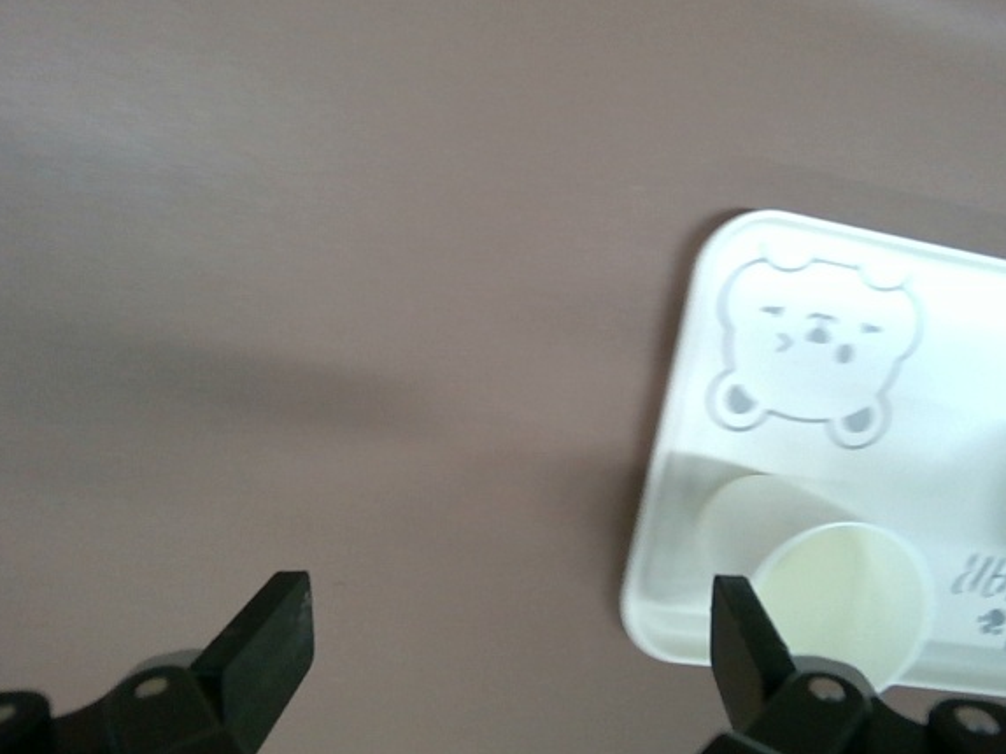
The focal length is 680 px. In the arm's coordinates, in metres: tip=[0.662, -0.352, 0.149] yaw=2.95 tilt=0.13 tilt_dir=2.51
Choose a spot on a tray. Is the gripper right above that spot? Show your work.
Tray: at (987, 453)
Going straight down, the gripper lands at: (493, 442)
Error right in the picture ≈ 0.251 m
Error up in the picture ≈ -0.018 m
Picture right, in the arm's axes = (cos(yaw), sin(yaw)) = (cos(2.95), sin(2.95)) = (-0.982, 0.190)
Picture up, in the arm's axes = (-sin(yaw), cos(yaw)) = (-0.190, -0.982)
Move = error right × picture right + error up × picture up = 0.251 × (-0.982, 0.190) + (-0.018) × (-0.190, -0.982) = (-0.243, 0.065) m
New position = tip + move = (0.662, -0.352) + (-0.243, 0.065) = (0.419, -0.287) m
Distance to move = √((-0.243)² + 0.065²) = 0.252 m
Lined up (within 0.02 m)? 0.252 ≥ 0.02, so no
